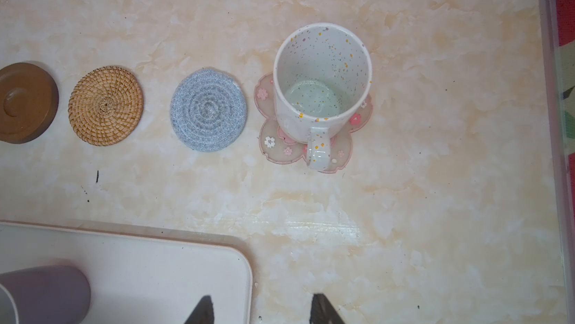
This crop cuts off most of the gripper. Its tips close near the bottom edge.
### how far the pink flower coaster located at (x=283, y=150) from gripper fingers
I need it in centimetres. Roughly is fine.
Roughly 23 centimetres.

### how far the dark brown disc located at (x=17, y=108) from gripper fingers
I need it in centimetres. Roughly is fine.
Roughly 44 centimetres.

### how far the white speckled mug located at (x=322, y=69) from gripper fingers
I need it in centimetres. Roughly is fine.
Roughly 26 centimetres.

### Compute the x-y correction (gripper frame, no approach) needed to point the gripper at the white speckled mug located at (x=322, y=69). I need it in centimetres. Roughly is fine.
8 centimetres right / 7 centimetres up.

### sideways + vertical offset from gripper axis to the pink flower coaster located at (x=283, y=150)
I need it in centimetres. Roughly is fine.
3 centimetres right / 2 centimetres down.

